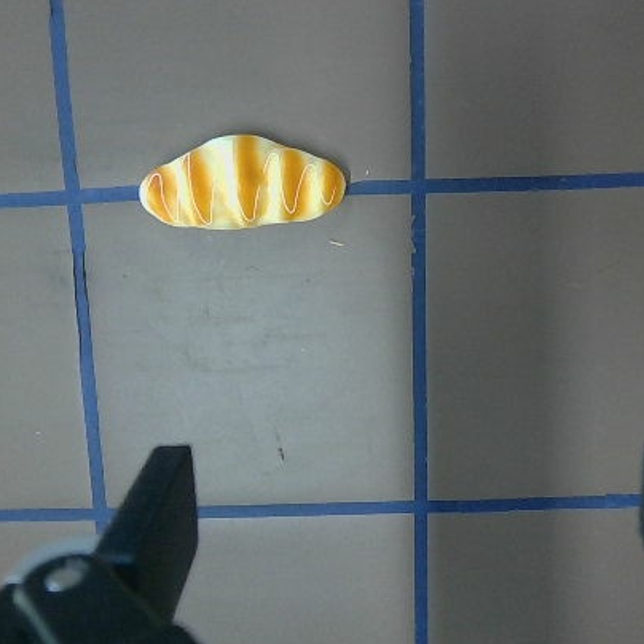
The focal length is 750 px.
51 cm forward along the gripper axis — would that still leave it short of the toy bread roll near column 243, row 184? no
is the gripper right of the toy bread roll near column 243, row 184 yes
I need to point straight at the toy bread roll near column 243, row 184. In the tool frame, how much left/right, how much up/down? left 9.9 cm; up 3.0 cm
